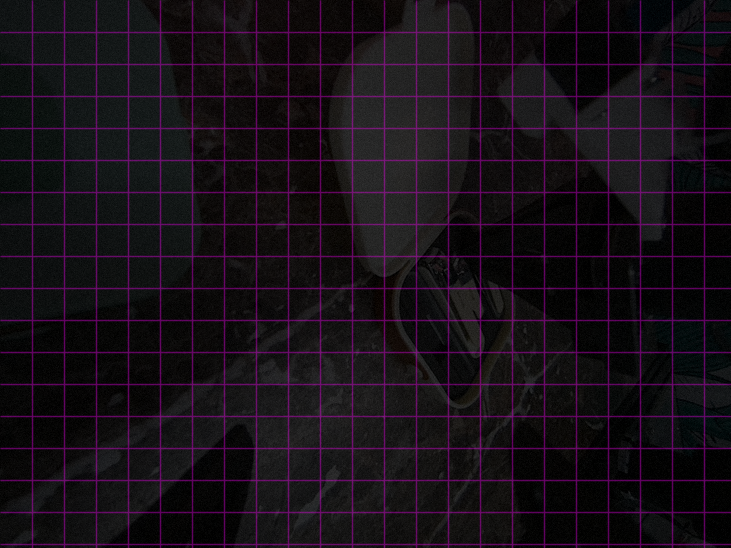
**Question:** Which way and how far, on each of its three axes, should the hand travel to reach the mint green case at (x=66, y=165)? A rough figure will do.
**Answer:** left: 10 centimeters, up: 7 centimeters and forward: 4 centimeters

